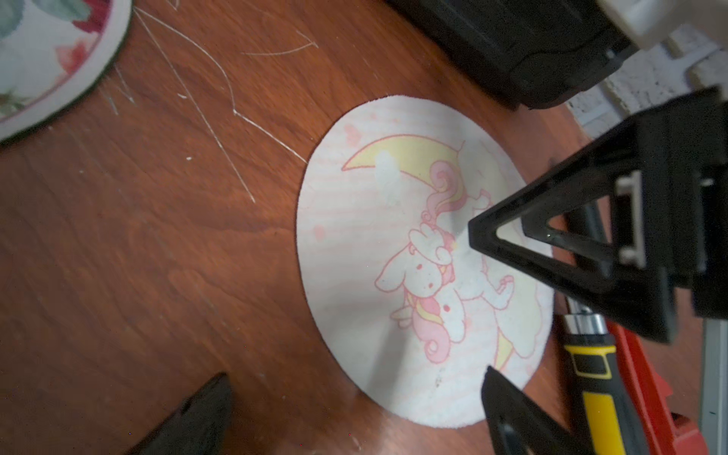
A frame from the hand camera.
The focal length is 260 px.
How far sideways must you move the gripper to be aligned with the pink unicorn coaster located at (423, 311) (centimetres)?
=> 3.4 right
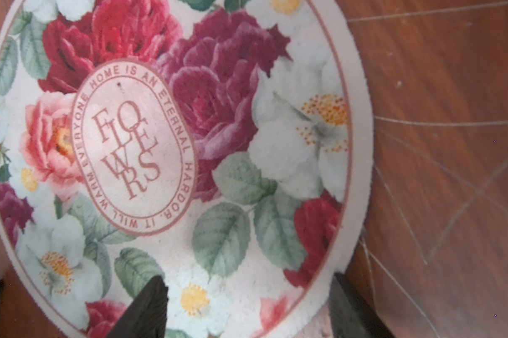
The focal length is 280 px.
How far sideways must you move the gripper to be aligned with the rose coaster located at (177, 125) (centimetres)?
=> 3.0 left
